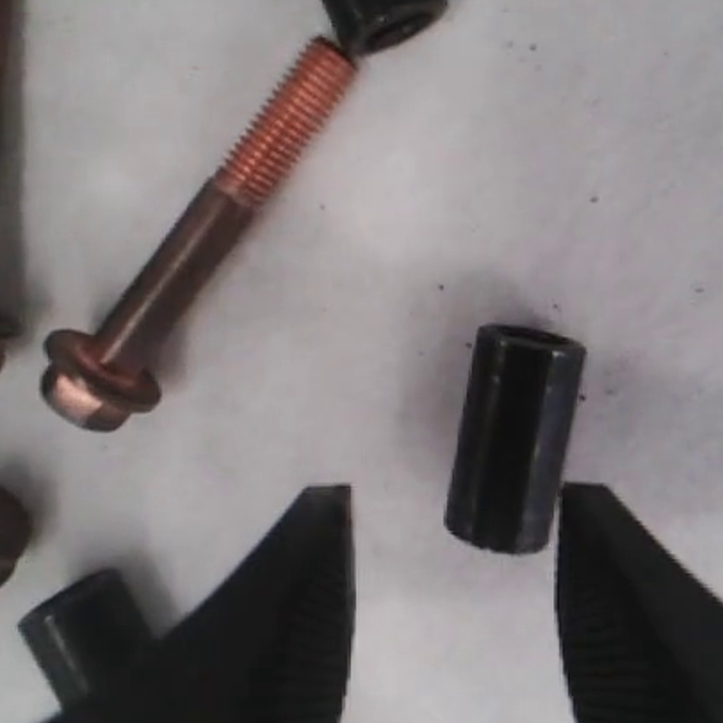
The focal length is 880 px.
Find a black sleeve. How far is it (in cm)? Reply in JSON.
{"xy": [515, 438], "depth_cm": 13.1}
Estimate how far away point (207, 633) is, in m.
0.08
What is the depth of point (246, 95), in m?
0.14
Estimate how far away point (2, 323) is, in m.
0.15
